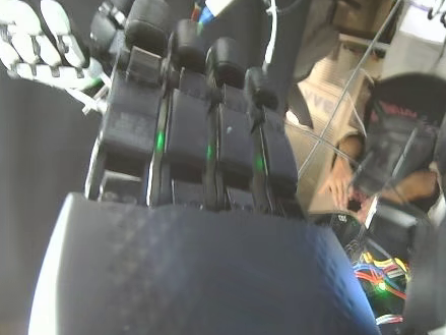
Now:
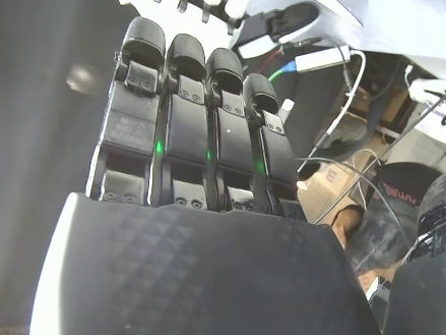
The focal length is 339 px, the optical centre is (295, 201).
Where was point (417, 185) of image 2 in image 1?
[416, 97]
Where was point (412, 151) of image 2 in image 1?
[405, 59]
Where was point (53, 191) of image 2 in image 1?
[38, 177]
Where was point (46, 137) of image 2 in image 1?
[12, 123]
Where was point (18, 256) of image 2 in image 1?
[26, 246]
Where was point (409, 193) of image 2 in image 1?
[409, 107]
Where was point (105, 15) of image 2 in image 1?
out of view
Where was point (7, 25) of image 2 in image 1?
out of view
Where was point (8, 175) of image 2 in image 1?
out of view
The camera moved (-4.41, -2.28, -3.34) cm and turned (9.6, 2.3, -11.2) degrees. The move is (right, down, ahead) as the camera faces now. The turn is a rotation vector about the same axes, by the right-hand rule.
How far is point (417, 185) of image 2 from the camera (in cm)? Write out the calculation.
Match in image 1: (416, 97)
Lens distortion: small
Corrected for the turn = (416, 97) rotated by (-9.6, -2.3, 11.2) degrees = (409, 180)
Shift in x = 409 − 417 = -8 px, too small to triangulate
Depth by eye ≈ 140.4 cm
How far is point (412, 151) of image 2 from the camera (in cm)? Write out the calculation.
Match in image 1: (405, 59)
Lens distortion: small
Corrected for the turn = (405, 59) rotated by (-9.6, -2.3, 11.2) degrees = (404, 144)
Shift in x = 404 − 412 = -8 px, too small to triangulate
Depth by eye ≈ 143.7 cm
